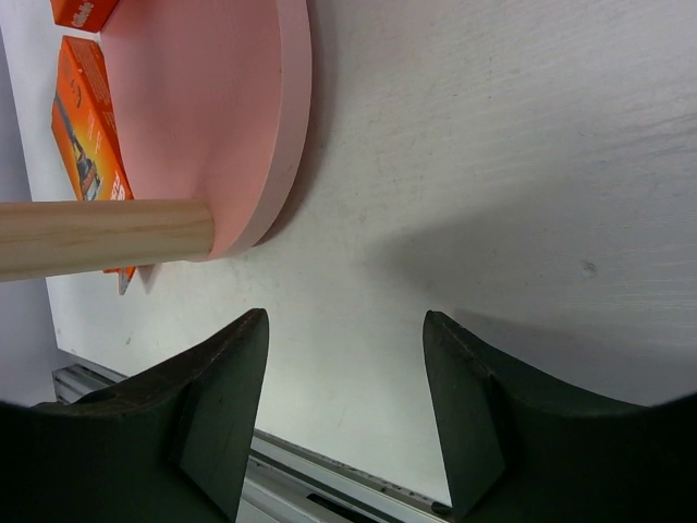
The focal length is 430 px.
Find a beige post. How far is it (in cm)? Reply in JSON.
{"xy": [49, 239], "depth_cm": 15.8}
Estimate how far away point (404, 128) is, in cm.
15.6
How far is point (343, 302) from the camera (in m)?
0.190
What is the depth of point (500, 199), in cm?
13.4
